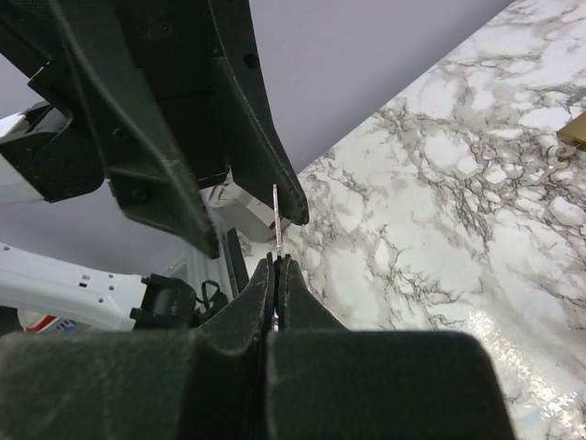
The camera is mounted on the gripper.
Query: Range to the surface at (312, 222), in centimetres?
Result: 58.5
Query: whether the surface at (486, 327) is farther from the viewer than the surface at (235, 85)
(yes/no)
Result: yes
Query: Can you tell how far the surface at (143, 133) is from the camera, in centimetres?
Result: 13.8
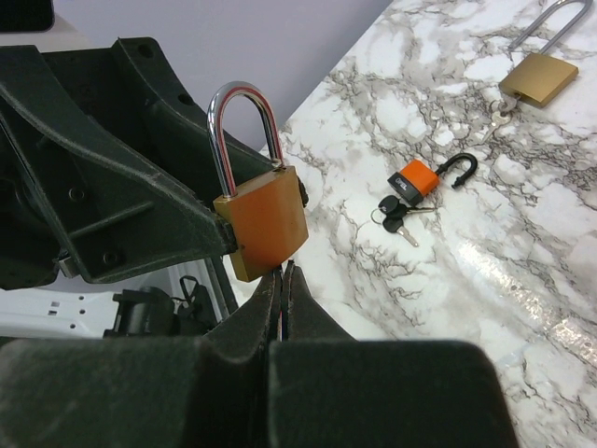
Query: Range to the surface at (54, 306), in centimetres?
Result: 41.3
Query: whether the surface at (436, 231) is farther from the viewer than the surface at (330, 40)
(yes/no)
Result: no
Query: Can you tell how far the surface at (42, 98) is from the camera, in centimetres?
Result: 13.8
